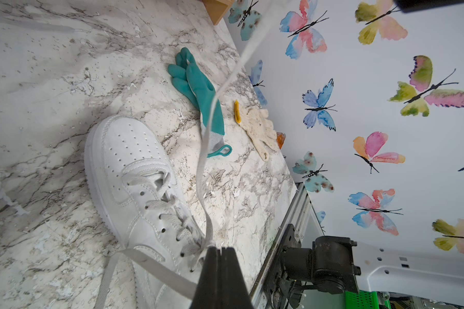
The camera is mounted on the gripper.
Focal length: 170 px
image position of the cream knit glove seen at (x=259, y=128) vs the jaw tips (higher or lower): higher
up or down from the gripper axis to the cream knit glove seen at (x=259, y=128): down
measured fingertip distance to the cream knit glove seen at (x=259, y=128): 44.5cm
